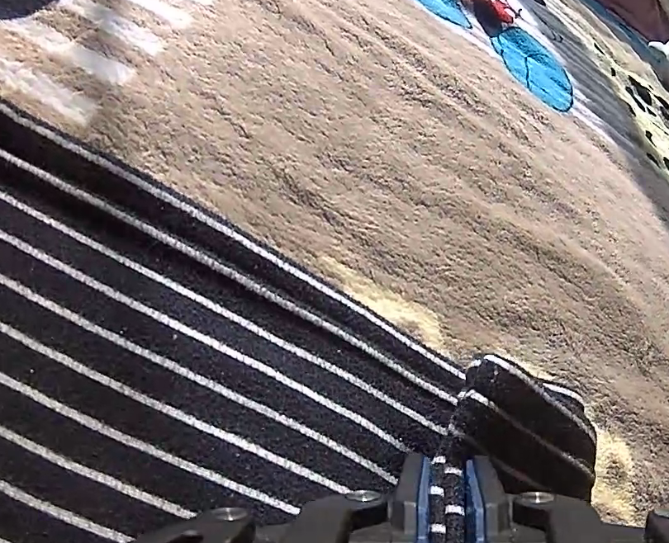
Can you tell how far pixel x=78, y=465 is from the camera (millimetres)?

105 millimetres.

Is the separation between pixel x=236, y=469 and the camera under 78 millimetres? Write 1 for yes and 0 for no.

0

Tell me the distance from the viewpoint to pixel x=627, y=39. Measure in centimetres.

76.0 centimetres.

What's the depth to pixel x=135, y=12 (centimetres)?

20.4 centimetres.

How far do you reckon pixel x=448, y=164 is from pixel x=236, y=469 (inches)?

6.7 inches.

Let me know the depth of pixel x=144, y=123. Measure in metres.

0.176 metres.

